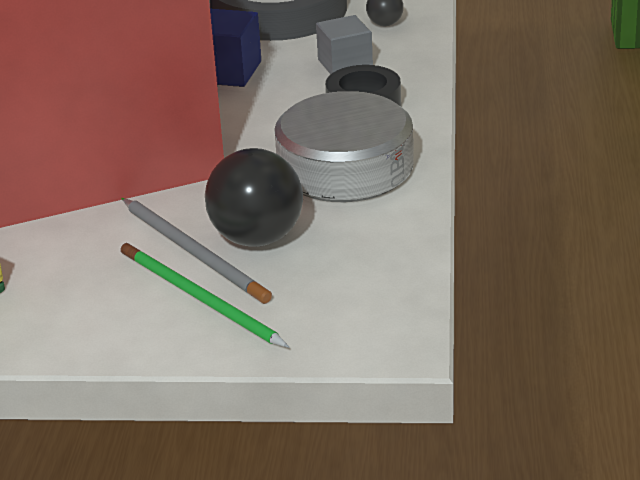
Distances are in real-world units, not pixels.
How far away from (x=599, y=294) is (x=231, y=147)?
1393 millimetres

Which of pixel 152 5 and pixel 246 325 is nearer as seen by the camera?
pixel 246 325

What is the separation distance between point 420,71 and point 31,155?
0.30m

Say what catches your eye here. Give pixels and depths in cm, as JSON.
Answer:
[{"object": "pen", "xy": [199, 251], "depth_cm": 91.3}]

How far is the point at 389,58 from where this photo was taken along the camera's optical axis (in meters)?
1.12

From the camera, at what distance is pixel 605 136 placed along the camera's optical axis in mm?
2717

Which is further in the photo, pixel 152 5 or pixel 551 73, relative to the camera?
pixel 551 73

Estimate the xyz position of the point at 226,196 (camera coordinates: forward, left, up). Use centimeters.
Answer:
(89.5, 5.2, 2.4)

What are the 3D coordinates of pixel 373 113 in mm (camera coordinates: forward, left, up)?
(982, -33, 78)

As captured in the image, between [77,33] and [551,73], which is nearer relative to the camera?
[77,33]

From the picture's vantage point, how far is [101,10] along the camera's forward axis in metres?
0.91

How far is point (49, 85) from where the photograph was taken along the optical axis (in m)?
0.92

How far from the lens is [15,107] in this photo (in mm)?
922

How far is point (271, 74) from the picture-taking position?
3.641 ft

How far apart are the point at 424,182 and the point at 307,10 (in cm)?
22.5

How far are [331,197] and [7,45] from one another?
0.21 meters

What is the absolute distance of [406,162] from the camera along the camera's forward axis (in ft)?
3.18

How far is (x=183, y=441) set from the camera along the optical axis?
2.10 m
